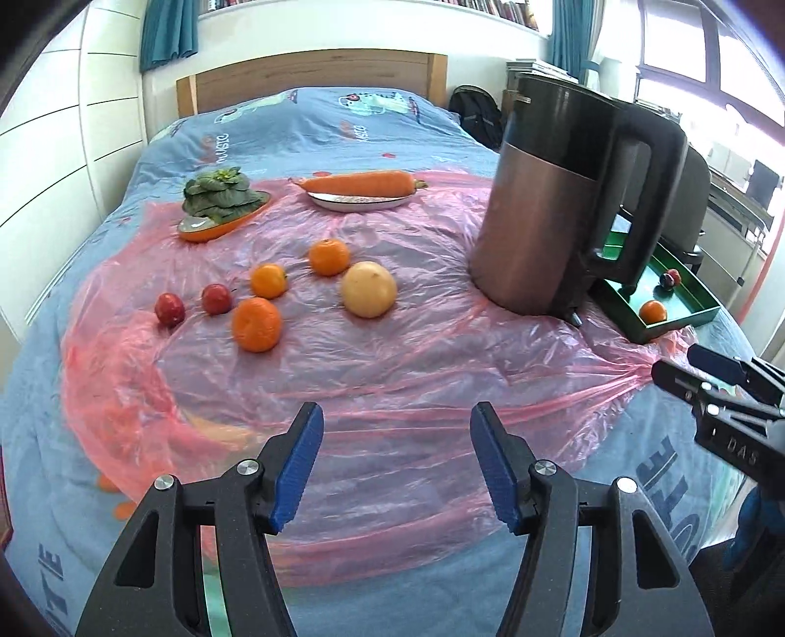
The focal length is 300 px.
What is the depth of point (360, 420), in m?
0.195
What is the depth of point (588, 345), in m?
0.251
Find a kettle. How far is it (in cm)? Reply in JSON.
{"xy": [564, 206], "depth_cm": 21.0}
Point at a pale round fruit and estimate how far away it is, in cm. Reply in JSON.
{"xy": [369, 289], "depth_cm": 26.0}
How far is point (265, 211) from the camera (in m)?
0.399
